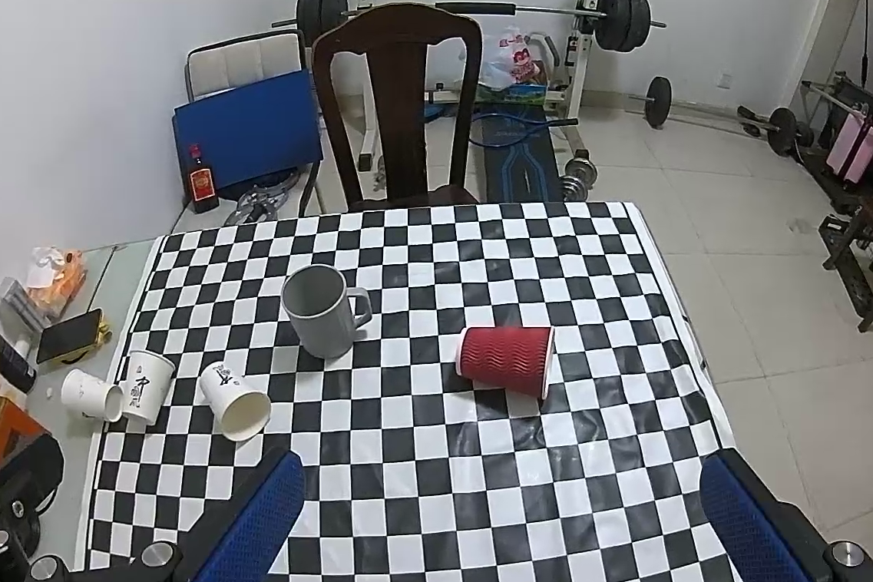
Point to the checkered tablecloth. (429, 485)
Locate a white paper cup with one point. (235, 401)
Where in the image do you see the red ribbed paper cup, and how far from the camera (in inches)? (506, 362), 20.8 inches
